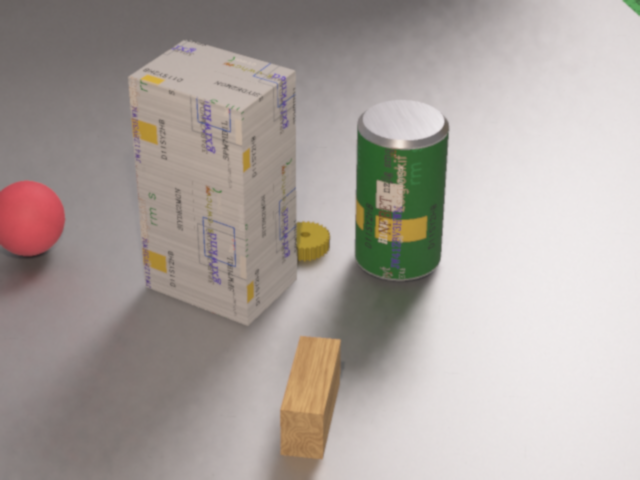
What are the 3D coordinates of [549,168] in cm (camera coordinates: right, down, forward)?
(19.3, -6.0, 120.3)

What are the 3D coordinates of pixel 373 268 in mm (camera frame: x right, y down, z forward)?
(40, 21, 1065)

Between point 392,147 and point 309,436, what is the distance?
220 mm

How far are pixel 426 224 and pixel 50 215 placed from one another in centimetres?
28.0

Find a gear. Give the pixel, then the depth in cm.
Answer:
(312, 240), 109.3 cm

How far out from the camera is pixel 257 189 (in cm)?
97.4

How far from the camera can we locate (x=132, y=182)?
3.880 ft

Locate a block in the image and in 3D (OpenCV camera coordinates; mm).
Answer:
[310, 397], at (-6, 99, 902)

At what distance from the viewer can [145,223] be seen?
1027 mm

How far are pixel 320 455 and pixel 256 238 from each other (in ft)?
0.551

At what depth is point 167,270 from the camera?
1039mm

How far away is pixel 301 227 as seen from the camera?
1108 mm

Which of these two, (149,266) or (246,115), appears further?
(149,266)

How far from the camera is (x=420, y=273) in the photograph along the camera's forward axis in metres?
1.065

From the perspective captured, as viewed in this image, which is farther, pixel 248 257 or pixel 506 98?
pixel 506 98

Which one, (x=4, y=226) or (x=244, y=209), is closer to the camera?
(x=244, y=209)

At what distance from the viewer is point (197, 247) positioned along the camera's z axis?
3.313 feet

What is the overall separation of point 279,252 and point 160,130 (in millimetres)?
129

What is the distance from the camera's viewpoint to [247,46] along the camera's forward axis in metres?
1.387
